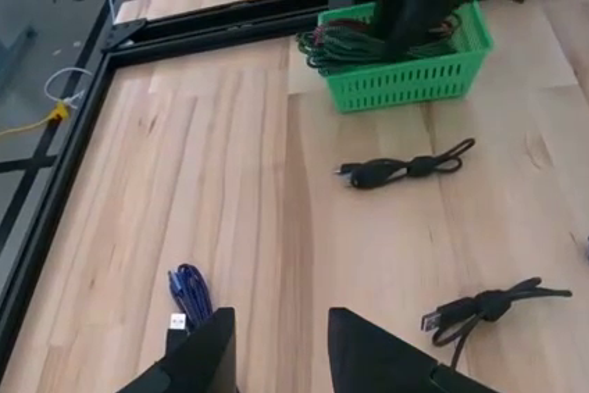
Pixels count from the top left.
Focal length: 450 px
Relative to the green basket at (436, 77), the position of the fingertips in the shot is lower.
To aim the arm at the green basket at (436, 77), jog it 17.0 cm to the right and 6.7 cm up.
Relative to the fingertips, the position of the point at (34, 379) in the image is lower.
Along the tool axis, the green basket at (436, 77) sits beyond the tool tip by 35.7 cm.
